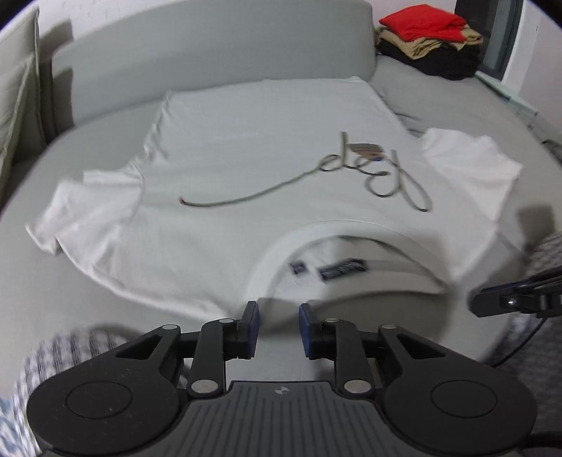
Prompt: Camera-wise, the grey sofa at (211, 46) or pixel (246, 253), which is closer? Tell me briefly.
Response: Of the grey sofa at (211, 46) and pixel (246, 253), the shallower in depth is pixel (246, 253).

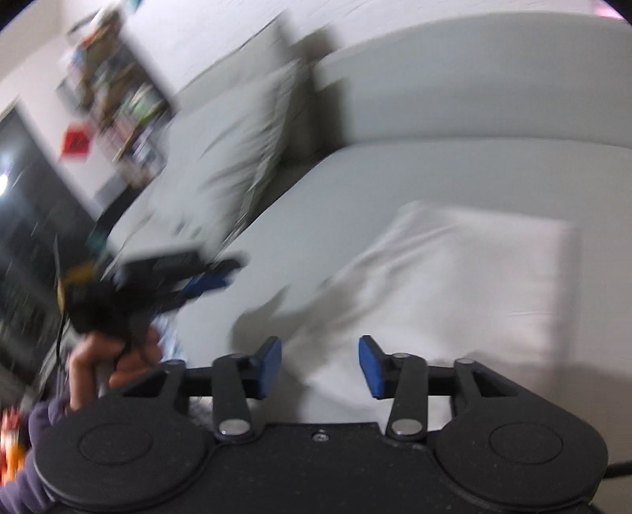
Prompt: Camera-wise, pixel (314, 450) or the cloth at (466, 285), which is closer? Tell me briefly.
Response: Of pixel (314, 450) and the cloth at (466, 285), the shallower in depth is pixel (314, 450).

